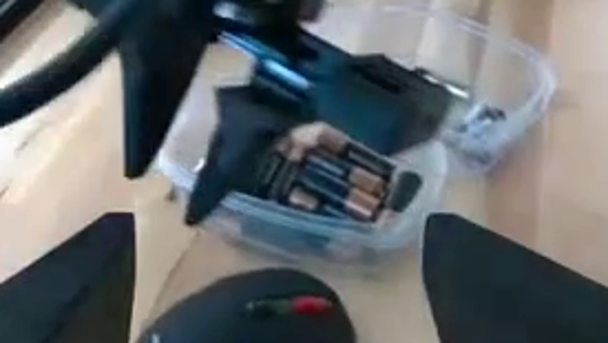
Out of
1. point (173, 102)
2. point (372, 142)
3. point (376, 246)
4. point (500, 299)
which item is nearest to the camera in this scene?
point (500, 299)

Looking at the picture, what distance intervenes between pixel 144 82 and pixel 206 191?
0.053 metres

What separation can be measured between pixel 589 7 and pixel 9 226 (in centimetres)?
45.1

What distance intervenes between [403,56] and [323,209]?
7.19 inches

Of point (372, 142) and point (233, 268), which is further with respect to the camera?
point (233, 268)

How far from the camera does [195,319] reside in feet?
1.074

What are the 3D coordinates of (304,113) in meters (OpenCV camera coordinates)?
(-0.001, -0.021, 0.256)

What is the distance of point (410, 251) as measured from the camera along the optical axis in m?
0.401

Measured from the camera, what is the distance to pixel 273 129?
0.867ft

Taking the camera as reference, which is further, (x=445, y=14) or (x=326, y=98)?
(x=445, y=14)

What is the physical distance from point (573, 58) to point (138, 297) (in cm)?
34.4

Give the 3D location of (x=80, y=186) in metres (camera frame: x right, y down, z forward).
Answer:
(-0.141, 0.010, 0.439)

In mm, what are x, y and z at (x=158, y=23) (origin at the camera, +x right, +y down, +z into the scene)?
(-44, -45, 212)

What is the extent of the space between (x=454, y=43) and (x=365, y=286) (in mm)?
233

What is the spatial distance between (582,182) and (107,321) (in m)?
0.395

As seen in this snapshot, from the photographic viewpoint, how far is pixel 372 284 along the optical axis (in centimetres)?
38.6

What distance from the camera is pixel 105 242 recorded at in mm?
91

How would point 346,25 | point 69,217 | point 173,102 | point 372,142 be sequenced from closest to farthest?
1. point 372,142
2. point 173,102
3. point 69,217
4. point 346,25

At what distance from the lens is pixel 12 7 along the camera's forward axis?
0.572 meters

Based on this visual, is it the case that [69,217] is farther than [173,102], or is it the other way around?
[69,217]

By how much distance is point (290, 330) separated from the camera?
0.331 m

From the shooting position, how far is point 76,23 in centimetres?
57.9

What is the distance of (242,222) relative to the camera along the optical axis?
386 mm
